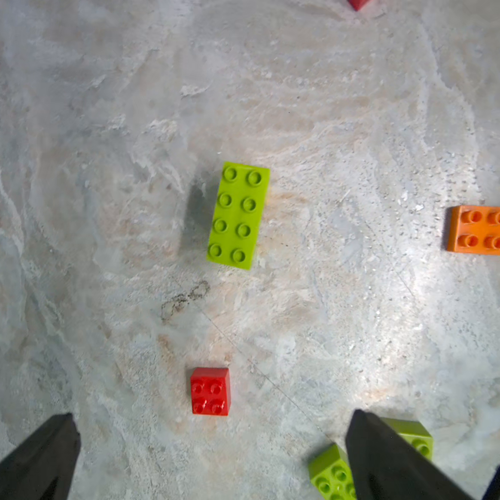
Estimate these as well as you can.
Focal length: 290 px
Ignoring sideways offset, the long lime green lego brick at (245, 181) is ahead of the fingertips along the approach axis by 13.1 cm.
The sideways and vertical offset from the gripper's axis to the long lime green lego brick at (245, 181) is 2.3 cm right and 4.6 cm up.
